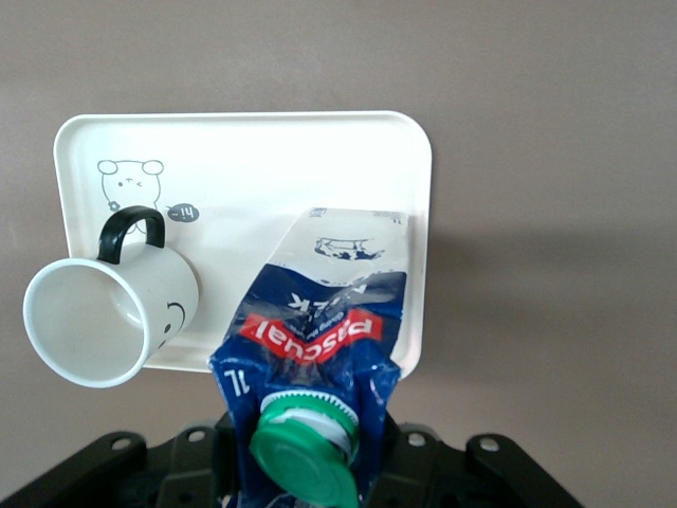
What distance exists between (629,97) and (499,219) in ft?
0.392

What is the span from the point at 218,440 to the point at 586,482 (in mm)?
380

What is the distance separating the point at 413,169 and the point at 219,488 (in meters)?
0.262

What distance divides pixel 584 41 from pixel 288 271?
262 millimetres

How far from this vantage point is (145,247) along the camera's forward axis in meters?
0.332

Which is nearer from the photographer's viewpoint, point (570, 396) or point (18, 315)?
point (570, 396)

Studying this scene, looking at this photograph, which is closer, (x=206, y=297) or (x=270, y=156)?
(x=270, y=156)

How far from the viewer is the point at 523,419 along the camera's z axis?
351 mm

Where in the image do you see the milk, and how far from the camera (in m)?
(311, 360), 0.134 m

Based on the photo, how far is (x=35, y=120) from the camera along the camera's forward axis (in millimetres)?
343

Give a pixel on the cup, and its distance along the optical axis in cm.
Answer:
[105,311], 34.6 cm

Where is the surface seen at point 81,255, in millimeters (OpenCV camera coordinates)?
(-233, 0, 365)

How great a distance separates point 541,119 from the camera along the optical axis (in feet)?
0.967

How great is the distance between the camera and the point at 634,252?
30.8 centimetres

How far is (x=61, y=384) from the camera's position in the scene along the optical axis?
15.87 inches

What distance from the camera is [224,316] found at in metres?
0.363

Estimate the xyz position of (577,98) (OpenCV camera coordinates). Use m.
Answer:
(0.168, -0.112, 0.289)

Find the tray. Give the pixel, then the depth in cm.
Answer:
(318,158), 31.9 cm

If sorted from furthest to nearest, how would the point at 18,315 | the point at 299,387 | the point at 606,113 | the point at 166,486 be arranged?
1. the point at 18,315
2. the point at 606,113
3. the point at 299,387
4. the point at 166,486

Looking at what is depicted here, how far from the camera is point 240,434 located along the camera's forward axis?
121mm
